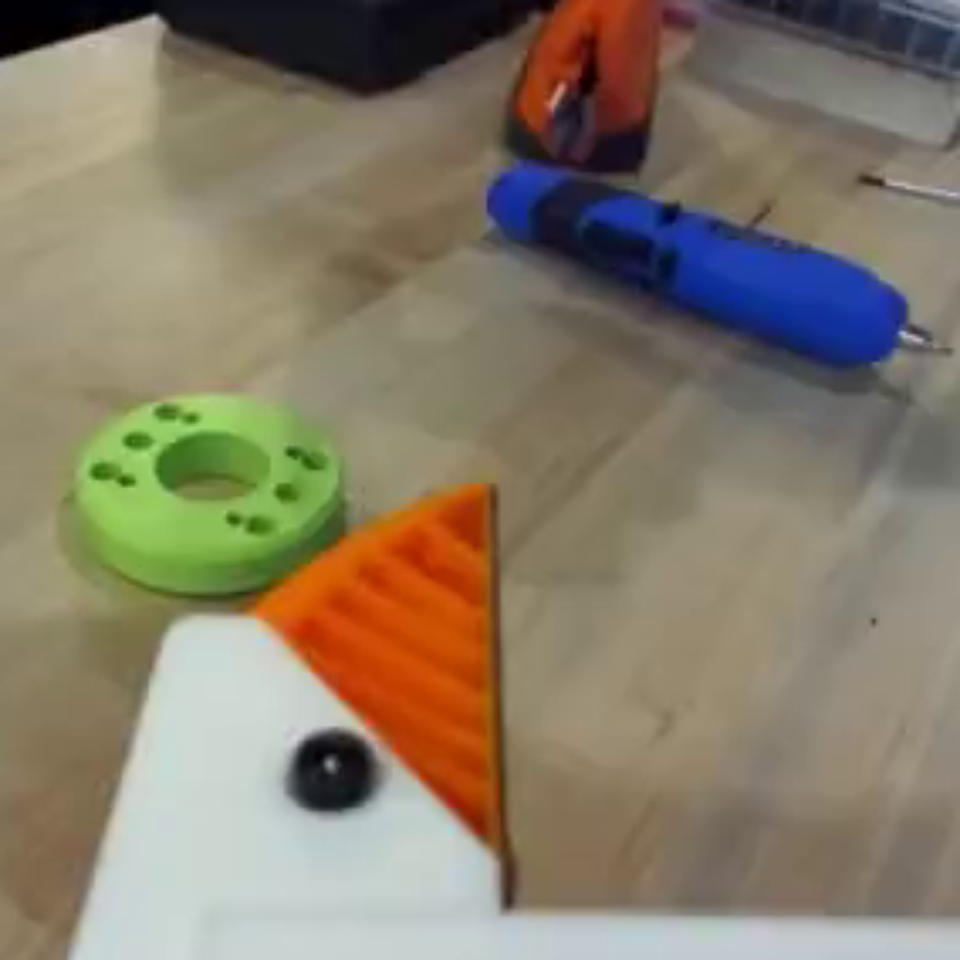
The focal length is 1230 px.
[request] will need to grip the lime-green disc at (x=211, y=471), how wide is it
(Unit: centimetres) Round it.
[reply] approx. 9cm
